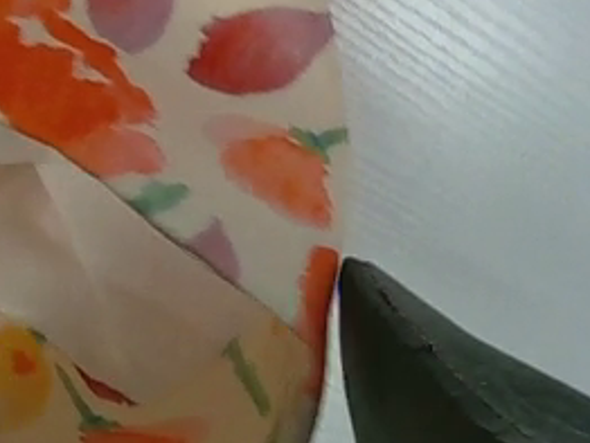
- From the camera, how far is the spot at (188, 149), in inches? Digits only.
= 7.4
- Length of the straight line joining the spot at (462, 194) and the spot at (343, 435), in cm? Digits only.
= 7.6
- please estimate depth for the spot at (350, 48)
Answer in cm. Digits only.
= 23.5
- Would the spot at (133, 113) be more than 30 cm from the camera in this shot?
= no
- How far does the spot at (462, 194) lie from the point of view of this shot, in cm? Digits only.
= 24.7
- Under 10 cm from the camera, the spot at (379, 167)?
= no
